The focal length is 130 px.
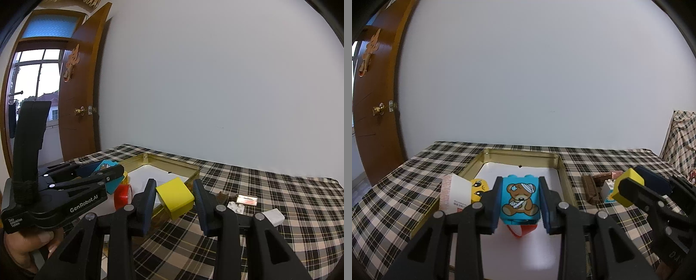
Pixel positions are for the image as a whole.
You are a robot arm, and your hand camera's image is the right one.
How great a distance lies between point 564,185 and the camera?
0.771ft

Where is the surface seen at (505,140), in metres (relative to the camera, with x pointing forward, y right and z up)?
(0.505, -0.057, 0.026)

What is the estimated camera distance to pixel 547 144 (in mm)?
499

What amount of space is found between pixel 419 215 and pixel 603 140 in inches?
24.89

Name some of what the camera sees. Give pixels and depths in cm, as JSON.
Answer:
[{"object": "white paper cup", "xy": [454, 195], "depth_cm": 15.3}, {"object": "brown comb", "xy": [589, 190], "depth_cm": 23.0}, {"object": "gold tin tray", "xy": [564, 172], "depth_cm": 24.6}, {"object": "bandaged bear", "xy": [520, 199], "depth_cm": 9.7}, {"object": "yellow face brick", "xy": [479, 189], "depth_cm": 20.0}, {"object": "white sun brick", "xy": [609, 192], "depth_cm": 19.8}]

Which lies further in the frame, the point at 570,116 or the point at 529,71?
the point at 570,116

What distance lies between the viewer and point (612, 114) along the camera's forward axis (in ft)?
1.416

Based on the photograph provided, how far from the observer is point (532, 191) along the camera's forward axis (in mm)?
101

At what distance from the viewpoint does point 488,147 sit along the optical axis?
0.477 metres

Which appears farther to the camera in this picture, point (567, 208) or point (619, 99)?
point (619, 99)

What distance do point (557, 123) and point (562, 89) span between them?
0.414 ft

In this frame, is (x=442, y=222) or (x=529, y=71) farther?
(x=529, y=71)

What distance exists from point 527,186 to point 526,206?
0.054ft

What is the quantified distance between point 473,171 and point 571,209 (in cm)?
24.6

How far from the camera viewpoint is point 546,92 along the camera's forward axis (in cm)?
42.9

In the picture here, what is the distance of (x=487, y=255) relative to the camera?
0.122m

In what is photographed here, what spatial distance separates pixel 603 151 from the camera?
0.467 m

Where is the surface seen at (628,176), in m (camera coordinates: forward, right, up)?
(0.093, 0.104, -0.028)
